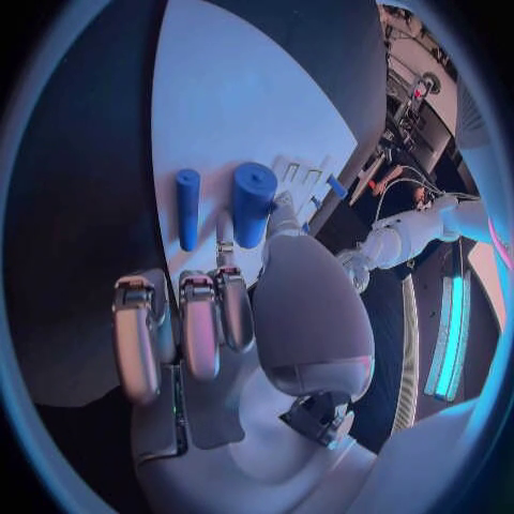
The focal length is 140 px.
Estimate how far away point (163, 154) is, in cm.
6.3
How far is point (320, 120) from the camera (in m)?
0.124
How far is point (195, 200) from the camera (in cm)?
8.0
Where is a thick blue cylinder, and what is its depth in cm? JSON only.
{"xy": [252, 202], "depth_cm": 10.5}
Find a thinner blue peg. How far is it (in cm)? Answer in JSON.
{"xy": [189, 208], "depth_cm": 8.0}
